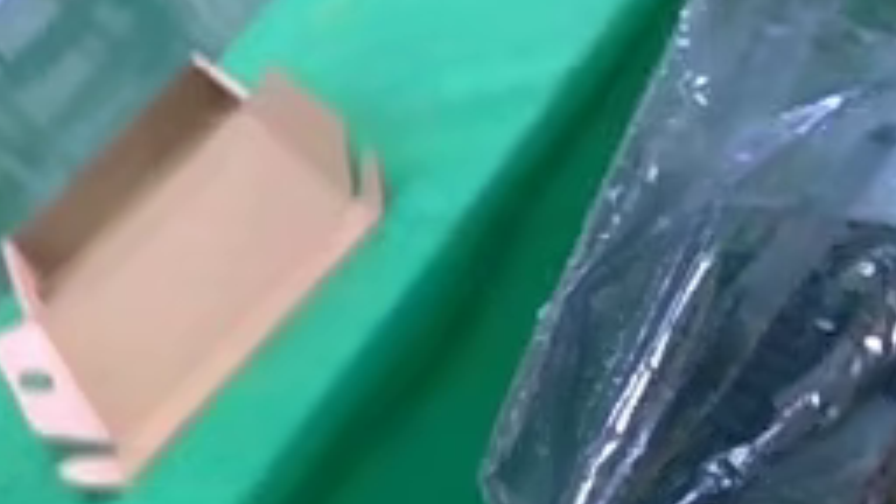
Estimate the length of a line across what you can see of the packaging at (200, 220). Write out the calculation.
Physical size: about 29.4 cm
Endpoints: (24, 411), (312, 101)
Size in pixels = sqrt((312 - 24)^2 + (411 - 101)^2) = 423 px
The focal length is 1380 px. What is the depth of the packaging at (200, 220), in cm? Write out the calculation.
Depth = focal length * physical size / size in pixels = 1380 * 29.4 / 423 = 95.9 cm
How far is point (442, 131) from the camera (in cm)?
94.2
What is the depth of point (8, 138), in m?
4.922
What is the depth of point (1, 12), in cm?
631.5
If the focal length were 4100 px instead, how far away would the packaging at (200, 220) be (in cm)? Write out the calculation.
Depth = focal length * physical size / size in pixels = 4100 * 29.4 / 423 = 285.0 cm
